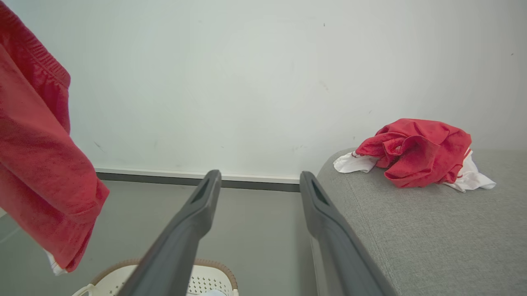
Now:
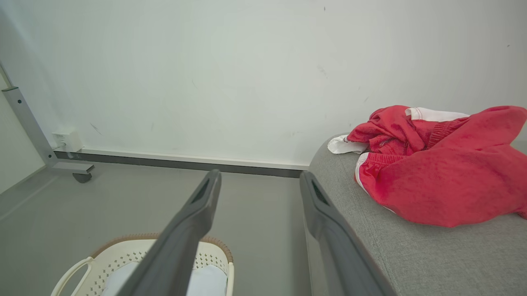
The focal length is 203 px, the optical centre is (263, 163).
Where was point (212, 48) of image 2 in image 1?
[214, 66]
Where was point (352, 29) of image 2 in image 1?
[353, 45]
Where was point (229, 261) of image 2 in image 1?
[233, 288]
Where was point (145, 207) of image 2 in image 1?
[148, 226]
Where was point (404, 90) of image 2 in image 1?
[408, 102]
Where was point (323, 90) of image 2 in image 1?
[326, 104]
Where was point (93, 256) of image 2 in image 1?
[93, 283]
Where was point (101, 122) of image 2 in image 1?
[105, 141]
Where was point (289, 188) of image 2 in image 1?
[294, 203]
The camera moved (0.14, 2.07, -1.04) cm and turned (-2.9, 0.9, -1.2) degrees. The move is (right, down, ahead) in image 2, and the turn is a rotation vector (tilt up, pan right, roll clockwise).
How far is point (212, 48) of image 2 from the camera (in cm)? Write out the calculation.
Same point in image 1: (214, 66)
Lens distortion: small
Corrected for the turn = (214, 66) rotated by (2.9, -0.9, 1.2) degrees = (211, 52)
Disparity in y = 52 - 48 = 4 px, too small to triangulate
Estimated depth ~ 62.7 cm
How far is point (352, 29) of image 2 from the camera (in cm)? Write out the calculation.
Same point in image 1: (353, 45)
Lens distortion: small
Corrected for the turn = (353, 45) rotated by (2.9, -0.9, 1.2) degrees = (355, 34)
Disparity in y = 34 - 29 = 5 px, too small to triangulate
Estimated depth ~ 56.0 cm
